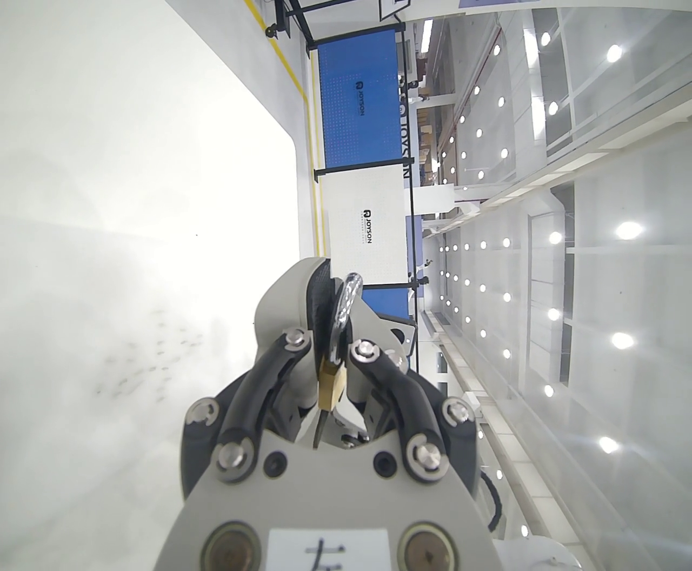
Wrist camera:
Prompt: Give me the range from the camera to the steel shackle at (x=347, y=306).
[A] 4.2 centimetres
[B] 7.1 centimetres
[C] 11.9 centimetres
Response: C

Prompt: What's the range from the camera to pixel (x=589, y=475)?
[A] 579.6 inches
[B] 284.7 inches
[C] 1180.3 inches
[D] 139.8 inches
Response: D

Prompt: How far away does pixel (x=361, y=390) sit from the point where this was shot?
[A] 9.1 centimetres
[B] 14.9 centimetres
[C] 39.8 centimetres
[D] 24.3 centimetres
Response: A

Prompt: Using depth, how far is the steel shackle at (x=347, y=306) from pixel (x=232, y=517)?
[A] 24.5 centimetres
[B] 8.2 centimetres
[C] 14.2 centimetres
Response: B

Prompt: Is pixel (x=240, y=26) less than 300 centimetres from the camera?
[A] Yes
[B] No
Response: A

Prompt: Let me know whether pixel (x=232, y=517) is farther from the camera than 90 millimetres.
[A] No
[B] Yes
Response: A

